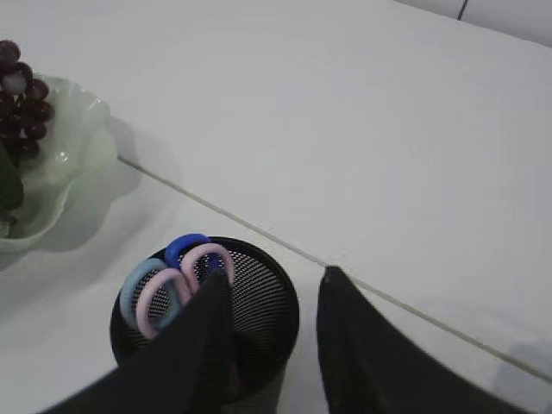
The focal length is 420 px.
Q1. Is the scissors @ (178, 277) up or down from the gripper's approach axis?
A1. Go down.

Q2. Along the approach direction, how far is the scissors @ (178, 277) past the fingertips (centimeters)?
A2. The scissors @ (178, 277) is 5.6 centimeters ahead.

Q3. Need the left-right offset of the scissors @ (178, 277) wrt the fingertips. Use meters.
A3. About 0.041 meters to the left.

